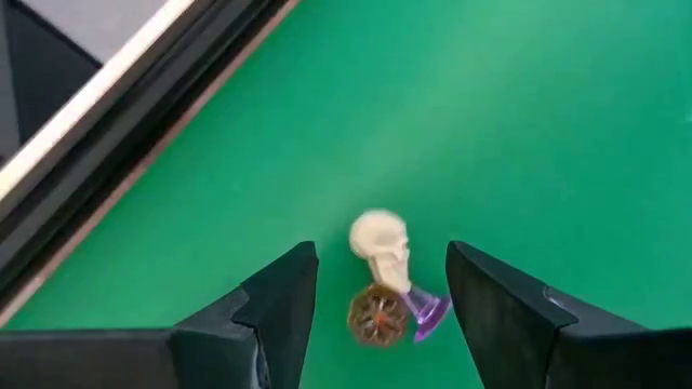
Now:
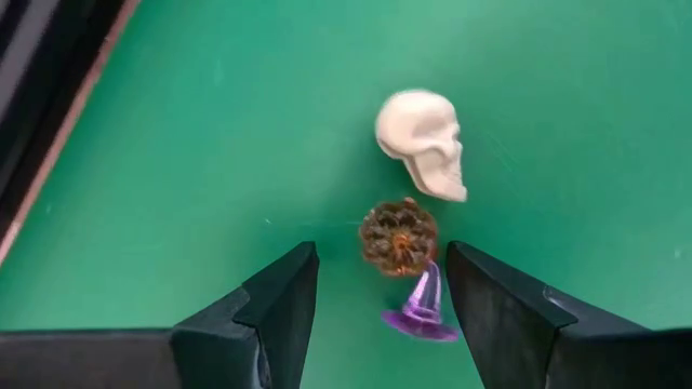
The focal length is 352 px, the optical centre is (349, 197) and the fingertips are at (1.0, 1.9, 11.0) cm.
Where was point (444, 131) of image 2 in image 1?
[397, 241]
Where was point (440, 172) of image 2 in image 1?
[393, 270]
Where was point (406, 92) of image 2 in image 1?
[372, 211]
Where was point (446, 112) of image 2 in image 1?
[399, 228]
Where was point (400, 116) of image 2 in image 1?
[366, 228]
